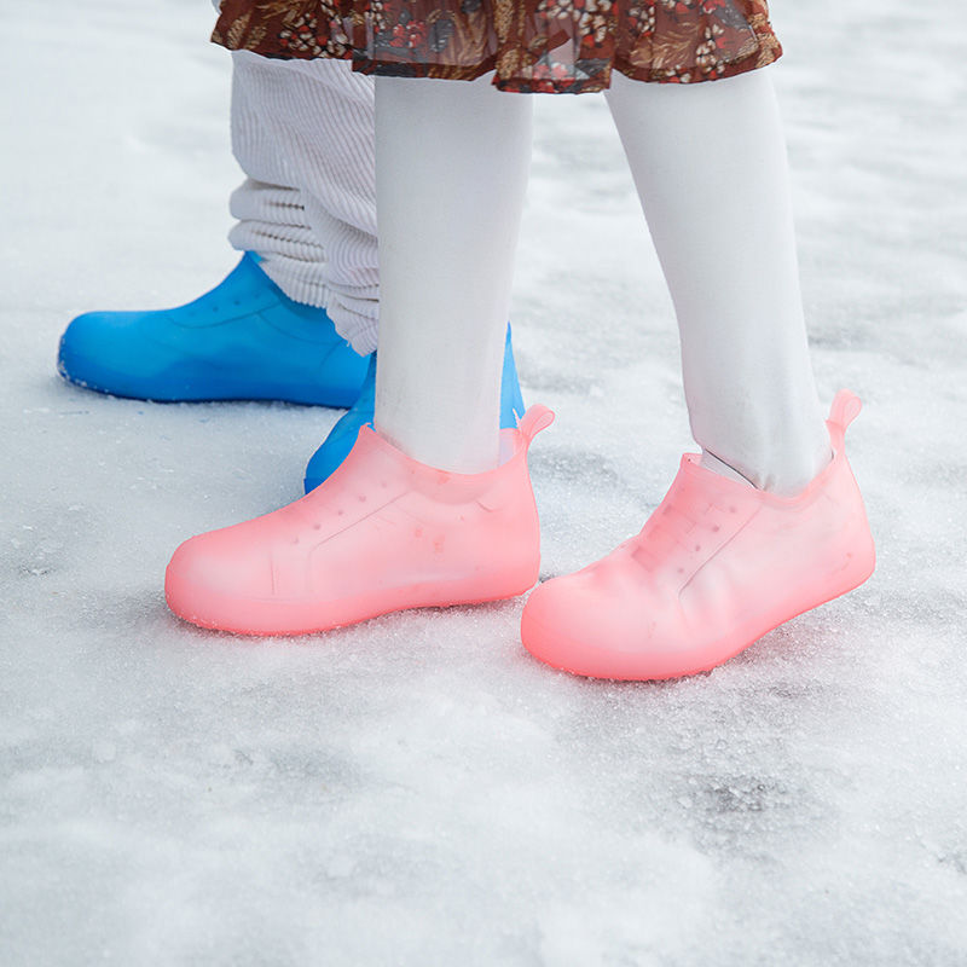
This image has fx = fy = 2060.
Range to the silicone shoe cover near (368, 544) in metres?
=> roughly 1.35m
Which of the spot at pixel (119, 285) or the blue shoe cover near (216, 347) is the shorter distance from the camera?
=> the blue shoe cover near (216, 347)
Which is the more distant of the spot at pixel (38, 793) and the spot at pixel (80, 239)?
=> the spot at pixel (80, 239)
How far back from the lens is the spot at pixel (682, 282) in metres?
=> roughly 1.27m
